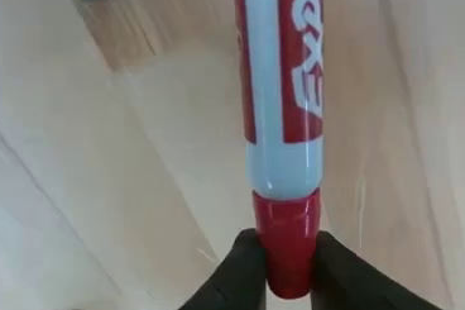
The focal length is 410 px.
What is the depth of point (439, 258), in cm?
15.3
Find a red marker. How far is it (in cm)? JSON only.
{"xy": [281, 109], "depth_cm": 8.1}
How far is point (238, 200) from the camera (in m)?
0.141
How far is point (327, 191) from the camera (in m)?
0.139
